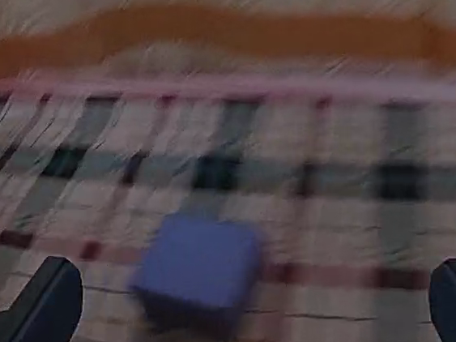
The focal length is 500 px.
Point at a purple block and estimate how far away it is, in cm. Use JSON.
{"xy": [200, 275], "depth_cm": 16.3}
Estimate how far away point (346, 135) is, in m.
0.242
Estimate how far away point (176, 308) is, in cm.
15.9
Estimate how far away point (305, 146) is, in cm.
24.0
